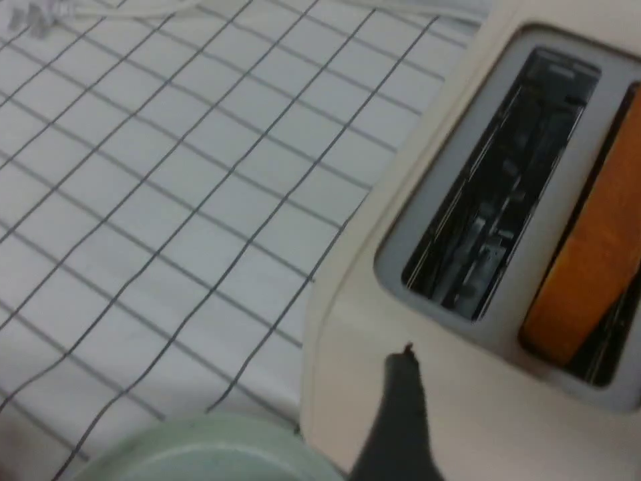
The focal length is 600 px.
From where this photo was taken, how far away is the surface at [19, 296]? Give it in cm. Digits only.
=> 40.4
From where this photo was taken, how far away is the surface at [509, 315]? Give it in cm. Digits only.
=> 20.3
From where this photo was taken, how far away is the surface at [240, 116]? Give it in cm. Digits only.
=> 48.2
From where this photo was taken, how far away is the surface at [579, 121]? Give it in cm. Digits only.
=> 25.2
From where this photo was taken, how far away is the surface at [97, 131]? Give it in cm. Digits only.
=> 48.3
